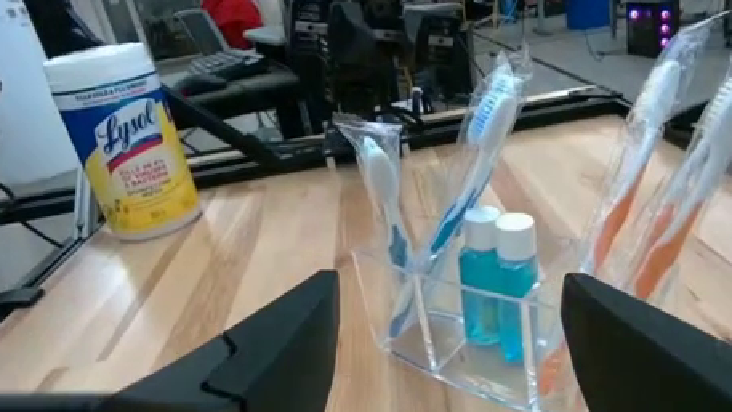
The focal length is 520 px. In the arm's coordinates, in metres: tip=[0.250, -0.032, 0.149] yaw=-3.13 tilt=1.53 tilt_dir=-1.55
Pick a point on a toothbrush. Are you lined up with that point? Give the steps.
Toothbrush: pixel (495, 108)
Going straight down, the gripper lands: below the picture
Error right in the picture ≈ 0.036 m
Error up in the picture ≈ 0.178 m
Picture right, in the arm's axes = (cos(yaw), sin(yaw)) = (cos(-3.13), sin(-3.13)) = (-1.000, -0.012)
Picture up, in the arm's axes = (-sin(yaw), cos(yaw)) = (0.012, -1.000)
Move = error right × picture right + error up × picture up = 0.036 × (-1.000, -0.012) + 0.178 × (0.012, -1.000) = (-0.034, -0.178) m
Goal = tip + move = (0.250, -0.032) + (-0.034, -0.178) = (0.216, -0.210) m
Distance to move = √((-0.034)² + (-0.178)²) = 0.181 m
Lined up (within 0.02 m)? 0.181 ≥ 0.02, so no
